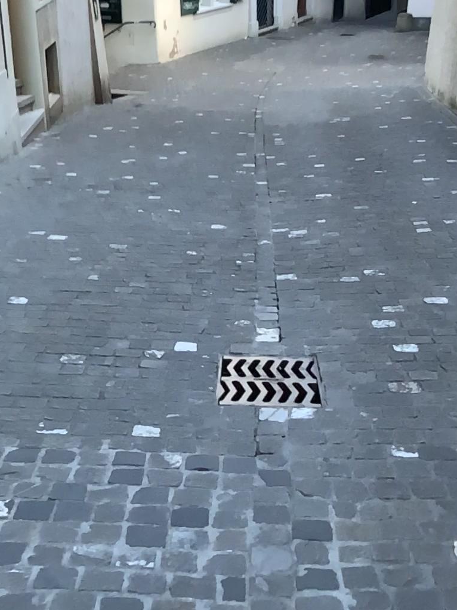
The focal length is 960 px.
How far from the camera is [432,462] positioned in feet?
9.39

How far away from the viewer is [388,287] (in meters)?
4.58

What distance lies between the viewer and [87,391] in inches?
133

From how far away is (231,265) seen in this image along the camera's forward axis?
195 inches

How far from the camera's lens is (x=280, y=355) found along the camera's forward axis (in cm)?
379

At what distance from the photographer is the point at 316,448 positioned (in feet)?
9.76

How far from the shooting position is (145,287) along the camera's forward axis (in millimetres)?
4565

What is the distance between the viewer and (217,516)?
2.56 meters

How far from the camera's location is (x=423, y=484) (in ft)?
8.94

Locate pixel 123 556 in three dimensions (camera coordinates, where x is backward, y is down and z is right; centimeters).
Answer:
(-234, 62, -26)
